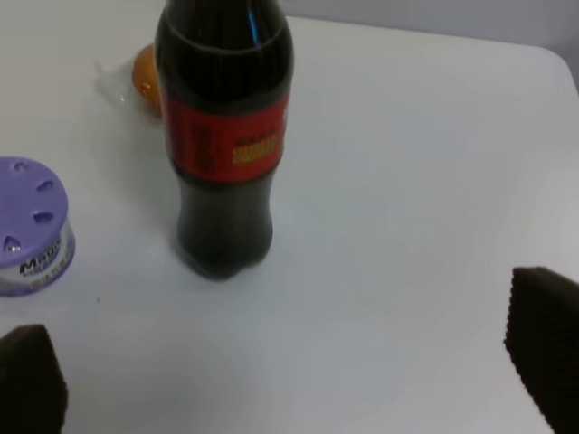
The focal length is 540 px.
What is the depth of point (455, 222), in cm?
42.5
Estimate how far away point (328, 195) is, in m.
0.43
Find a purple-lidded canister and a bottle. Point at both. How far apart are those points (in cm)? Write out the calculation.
Purple-lidded canister: pixel (37, 239), depth ≈ 32.0 cm
Bottle: pixel (223, 51), depth ≈ 21.8 cm
Difference in the image plane ≈ 14.3 cm
Depth difference = 32.0 - 21.8 = 10.2 cm
Straight-line distance = √(difference in the image plane² + depth difference²) = √(14.3² + 10.2²) = 17.6 cm
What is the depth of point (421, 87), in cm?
52.1
